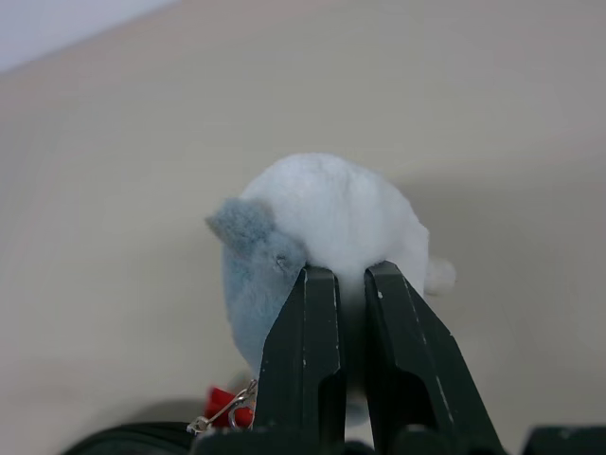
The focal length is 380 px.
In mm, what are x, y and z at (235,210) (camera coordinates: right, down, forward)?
(-16, -4, 99)

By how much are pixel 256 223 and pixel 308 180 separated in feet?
0.06

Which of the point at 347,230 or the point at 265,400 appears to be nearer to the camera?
the point at 265,400

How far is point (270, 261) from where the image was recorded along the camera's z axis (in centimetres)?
9.5

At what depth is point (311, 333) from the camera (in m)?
0.07

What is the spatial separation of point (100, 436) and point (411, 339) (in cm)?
17.8

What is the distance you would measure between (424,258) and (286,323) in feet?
0.18

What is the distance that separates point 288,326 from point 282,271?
0.03 meters

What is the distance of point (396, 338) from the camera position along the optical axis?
66 millimetres

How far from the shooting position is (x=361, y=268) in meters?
0.09

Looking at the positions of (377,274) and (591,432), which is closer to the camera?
(591,432)

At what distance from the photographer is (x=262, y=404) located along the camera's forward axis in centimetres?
5.8

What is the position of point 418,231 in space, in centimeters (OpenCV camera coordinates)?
(3.5, 0.1, 10.9)

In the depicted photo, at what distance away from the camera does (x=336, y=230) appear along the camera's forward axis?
0.09 metres

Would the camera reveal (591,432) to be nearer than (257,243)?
Yes

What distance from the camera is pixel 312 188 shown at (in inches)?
3.77

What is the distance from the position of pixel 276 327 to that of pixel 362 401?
1.25 inches

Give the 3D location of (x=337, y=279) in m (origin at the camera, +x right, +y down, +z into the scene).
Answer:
(0.009, 0.012, 0.087)

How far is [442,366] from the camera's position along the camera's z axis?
6.2cm

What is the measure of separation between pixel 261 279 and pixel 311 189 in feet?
0.09

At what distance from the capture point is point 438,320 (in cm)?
7.0
